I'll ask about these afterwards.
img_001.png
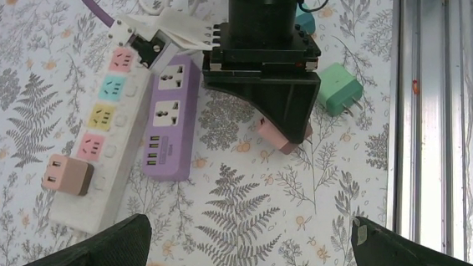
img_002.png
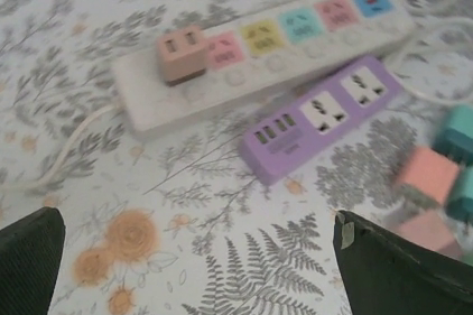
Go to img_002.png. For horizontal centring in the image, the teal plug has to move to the left.
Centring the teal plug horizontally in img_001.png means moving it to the left.
